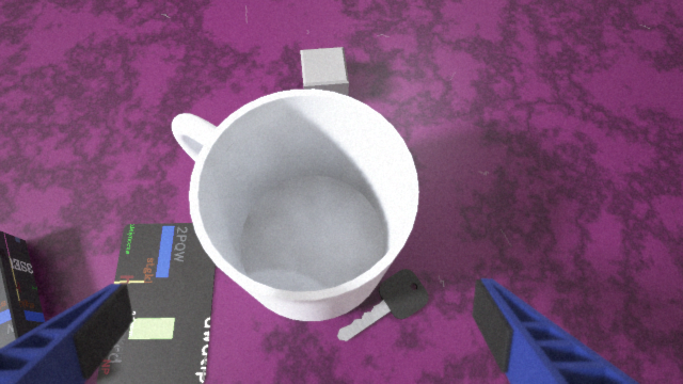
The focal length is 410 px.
In the wrist camera frame, the gripper points at the key by going down.
In the wrist camera image, the vertical offset of the card from the gripper's pointing line is seven centimetres down.
For the fingertips to be even with the mug, the arm must advance thirteen centimetres.
Measured at the fingertips, my distance to the block at pixel (324, 69) is seventeen centimetres.
